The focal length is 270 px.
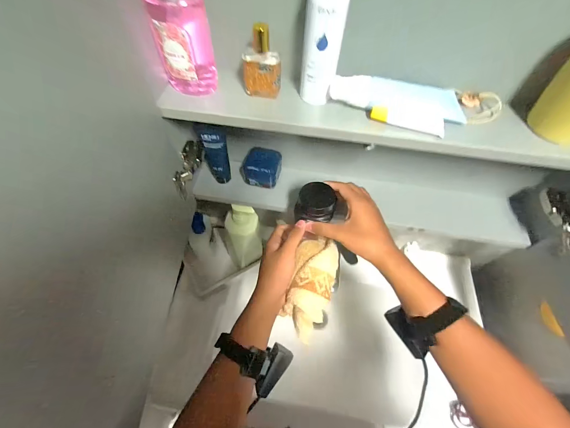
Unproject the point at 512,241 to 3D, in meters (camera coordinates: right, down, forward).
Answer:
(0.429, 0.052, 0.515)

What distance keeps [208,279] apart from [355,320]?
450mm

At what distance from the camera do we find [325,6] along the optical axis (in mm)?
272

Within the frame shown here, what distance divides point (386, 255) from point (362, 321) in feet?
1.630

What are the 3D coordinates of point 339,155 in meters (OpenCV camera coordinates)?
(0.127, -0.138, 0.631)

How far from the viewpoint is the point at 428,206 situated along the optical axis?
61.0cm

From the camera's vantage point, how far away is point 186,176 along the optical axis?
45.5cm

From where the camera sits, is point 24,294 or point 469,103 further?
point 469,103

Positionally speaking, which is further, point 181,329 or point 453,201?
point 181,329

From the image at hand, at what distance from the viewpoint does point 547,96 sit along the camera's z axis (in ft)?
1.105

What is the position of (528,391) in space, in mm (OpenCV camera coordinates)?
(255, 186, 290)

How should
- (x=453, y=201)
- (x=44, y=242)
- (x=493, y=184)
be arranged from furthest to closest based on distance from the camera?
(x=453, y=201) > (x=493, y=184) > (x=44, y=242)

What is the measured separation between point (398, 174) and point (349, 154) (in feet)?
0.400

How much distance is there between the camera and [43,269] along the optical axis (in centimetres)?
26.3

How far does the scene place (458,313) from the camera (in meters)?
0.336

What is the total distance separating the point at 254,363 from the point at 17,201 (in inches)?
12.62

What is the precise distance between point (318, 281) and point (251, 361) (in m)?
0.142

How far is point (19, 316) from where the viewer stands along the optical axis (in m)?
0.238

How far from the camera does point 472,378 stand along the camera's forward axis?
0.315m

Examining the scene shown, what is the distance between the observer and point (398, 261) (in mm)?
375

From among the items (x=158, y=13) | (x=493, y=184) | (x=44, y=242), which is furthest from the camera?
(x=493, y=184)

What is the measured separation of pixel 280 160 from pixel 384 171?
0.267 meters

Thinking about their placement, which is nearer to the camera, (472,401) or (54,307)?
(54,307)
